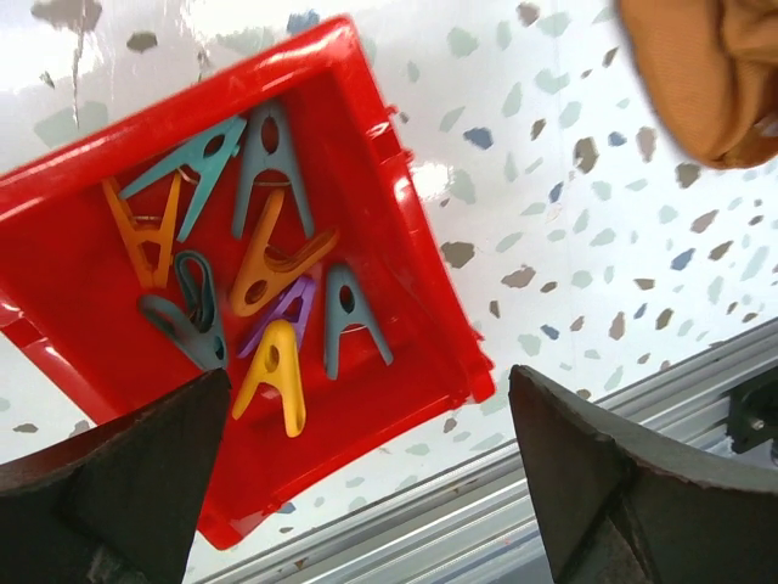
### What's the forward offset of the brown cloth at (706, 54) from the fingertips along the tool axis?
about 17.9 cm

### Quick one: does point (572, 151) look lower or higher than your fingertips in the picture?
higher

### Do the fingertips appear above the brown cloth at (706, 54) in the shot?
no

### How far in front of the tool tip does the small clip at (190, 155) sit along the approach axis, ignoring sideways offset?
about 7.9 cm

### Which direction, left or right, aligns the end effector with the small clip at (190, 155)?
left

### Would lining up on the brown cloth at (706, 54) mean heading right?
yes

